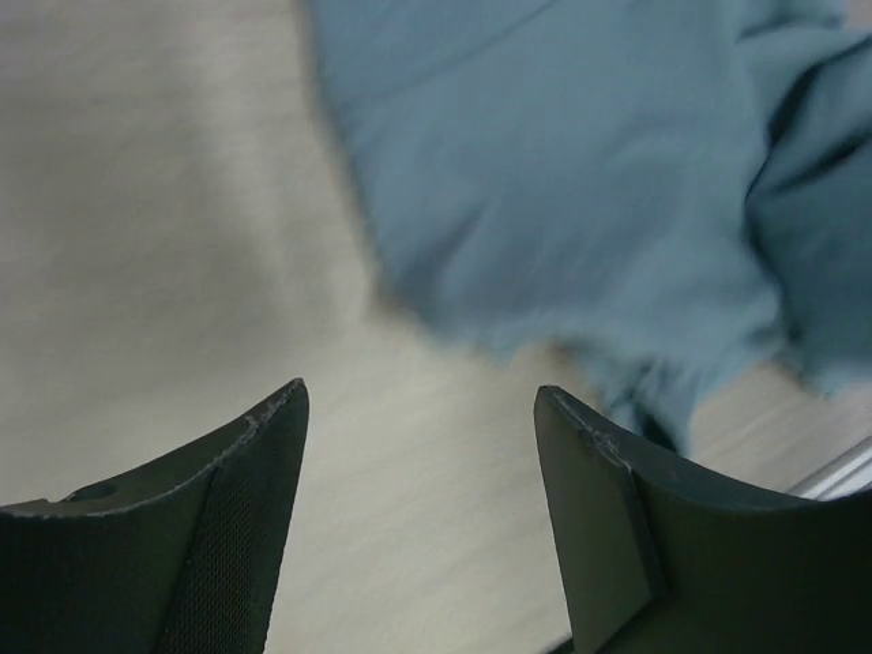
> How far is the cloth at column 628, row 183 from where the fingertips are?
6.6 in
